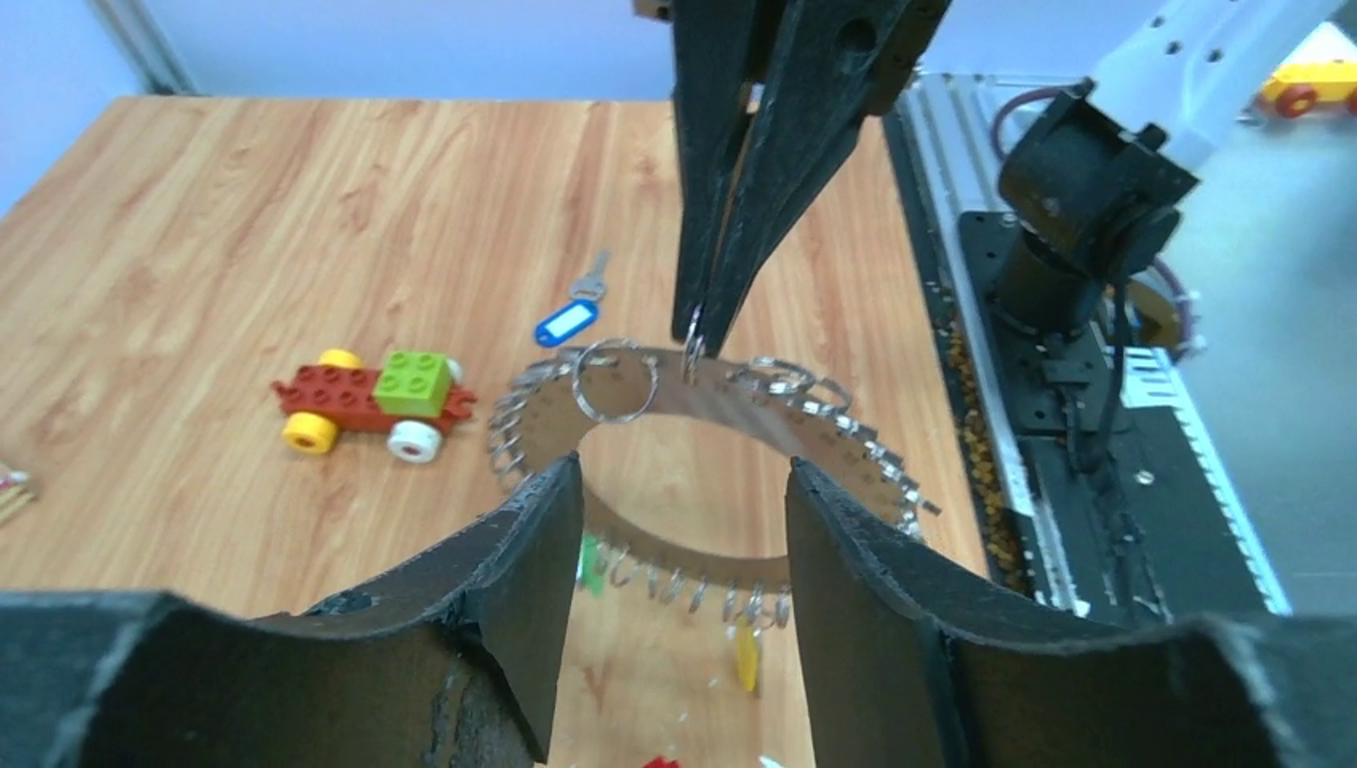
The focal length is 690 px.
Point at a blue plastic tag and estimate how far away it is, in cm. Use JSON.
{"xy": [572, 319], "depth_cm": 47.0}
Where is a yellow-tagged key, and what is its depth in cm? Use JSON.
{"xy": [746, 648], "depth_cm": 34.3}
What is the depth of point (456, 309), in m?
0.480
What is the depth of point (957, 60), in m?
0.657
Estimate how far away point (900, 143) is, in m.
0.608
